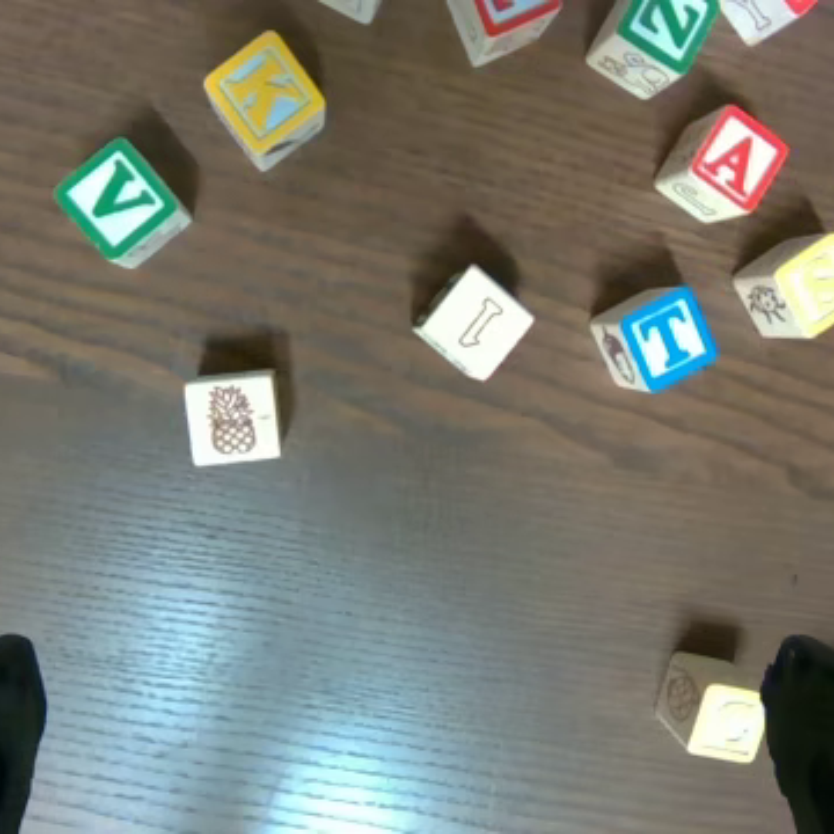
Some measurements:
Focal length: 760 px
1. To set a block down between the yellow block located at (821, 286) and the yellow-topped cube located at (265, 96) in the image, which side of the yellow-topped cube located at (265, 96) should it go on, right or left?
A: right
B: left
A
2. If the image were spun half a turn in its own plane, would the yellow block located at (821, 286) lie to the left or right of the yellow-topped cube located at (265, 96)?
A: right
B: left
B
